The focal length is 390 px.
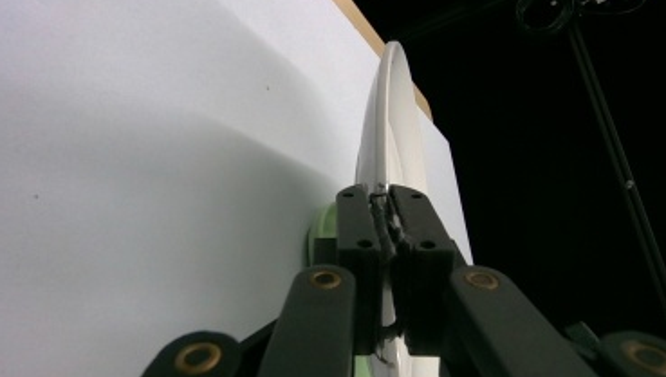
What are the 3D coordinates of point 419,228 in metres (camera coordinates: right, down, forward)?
(0.020, 0.009, 0.090)

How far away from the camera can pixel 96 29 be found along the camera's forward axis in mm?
159

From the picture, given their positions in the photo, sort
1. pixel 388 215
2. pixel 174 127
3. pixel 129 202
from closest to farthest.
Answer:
pixel 388 215, pixel 129 202, pixel 174 127

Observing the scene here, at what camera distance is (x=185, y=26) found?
0.663 ft

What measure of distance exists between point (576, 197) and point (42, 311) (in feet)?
3.550

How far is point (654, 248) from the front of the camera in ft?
2.936

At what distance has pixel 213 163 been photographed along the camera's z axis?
199 mm

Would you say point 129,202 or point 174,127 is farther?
point 174,127

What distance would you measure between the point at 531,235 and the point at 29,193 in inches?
42.62

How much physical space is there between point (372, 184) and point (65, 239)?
105 millimetres

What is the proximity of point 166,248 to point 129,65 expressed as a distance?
7.9cm

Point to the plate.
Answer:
(388, 127)

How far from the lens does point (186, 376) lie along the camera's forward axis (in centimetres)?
5.2

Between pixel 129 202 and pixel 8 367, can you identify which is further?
pixel 129 202

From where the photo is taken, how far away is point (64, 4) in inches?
5.88

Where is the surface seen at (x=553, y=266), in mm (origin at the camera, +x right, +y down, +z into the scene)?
(572, 202, 992)

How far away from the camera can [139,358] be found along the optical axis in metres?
0.144

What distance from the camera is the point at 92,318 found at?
0.133 metres
